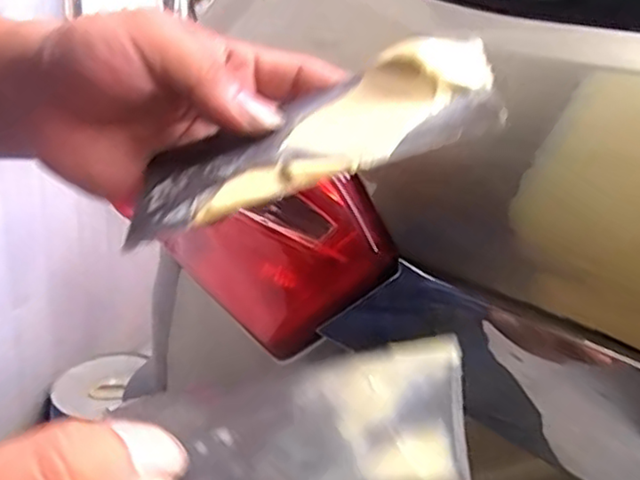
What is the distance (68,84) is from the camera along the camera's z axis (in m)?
0.256

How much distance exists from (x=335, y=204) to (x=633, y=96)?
142 millimetres

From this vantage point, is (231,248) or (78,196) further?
(78,196)

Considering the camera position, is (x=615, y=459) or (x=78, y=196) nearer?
(x=615, y=459)

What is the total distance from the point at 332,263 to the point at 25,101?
0.161 metres

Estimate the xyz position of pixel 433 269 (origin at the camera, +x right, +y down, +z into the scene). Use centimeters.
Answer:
(5.2, 1.4, 29.9)

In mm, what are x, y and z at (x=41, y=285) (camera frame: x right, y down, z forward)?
(-580, 95, 1365)

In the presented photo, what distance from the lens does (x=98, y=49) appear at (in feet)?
0.794

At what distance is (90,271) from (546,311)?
4.590ft

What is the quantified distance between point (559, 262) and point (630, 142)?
2.05 inches

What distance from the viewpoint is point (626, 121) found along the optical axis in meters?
0.251

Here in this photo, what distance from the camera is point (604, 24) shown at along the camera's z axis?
0.280 meters

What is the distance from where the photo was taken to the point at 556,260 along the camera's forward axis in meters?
0.260

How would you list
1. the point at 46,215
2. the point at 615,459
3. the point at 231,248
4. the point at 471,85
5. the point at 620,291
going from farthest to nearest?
the point at 46,215 → the point at 231,248 → the point at 615,459 → the point at 620,291 → the point at 471,85

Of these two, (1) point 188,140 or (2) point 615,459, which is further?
(2) point 615,459

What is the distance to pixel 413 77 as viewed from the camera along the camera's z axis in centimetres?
22.6

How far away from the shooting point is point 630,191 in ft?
0.793

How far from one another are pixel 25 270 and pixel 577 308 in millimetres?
1198

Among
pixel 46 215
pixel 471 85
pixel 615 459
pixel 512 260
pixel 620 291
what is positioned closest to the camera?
pixel 471 85

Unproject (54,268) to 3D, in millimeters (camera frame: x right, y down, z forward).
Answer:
(-567, 60, 1404)

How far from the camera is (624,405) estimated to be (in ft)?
1.130

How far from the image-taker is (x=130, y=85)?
245 millimetres

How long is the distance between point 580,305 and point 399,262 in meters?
0.085
